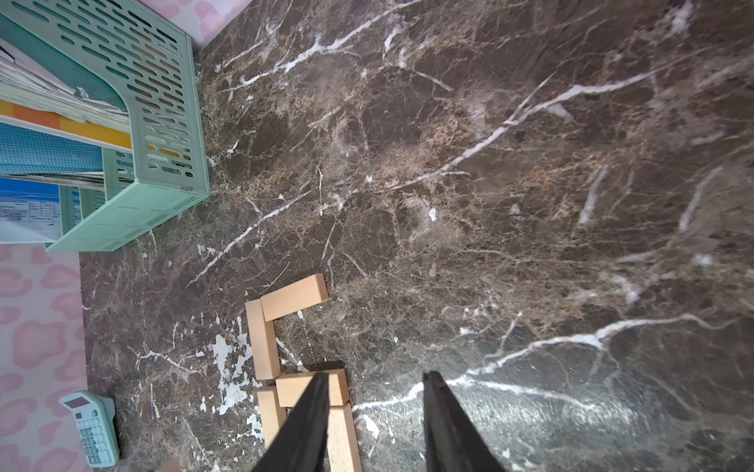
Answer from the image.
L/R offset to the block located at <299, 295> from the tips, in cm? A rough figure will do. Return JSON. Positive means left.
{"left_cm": 9}
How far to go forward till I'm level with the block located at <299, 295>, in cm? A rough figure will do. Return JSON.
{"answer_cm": 18}
